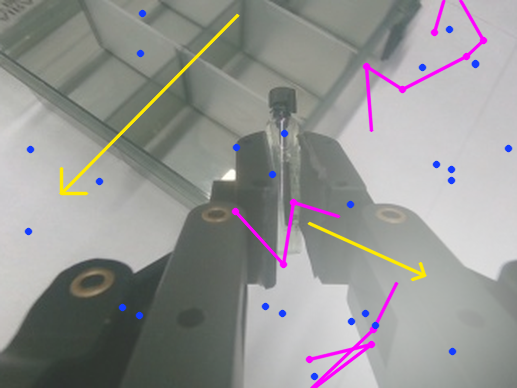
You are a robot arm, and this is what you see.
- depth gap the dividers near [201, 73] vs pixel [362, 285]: 75 mm
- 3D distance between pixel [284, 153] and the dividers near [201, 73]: 74 mm
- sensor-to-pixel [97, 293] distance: 61 mm
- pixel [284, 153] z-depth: 107 mm
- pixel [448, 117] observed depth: 204 mm
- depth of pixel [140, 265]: 158 mm
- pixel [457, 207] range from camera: 182 mm
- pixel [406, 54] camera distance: 219 mm
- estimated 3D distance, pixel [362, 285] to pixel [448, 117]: 163 mm
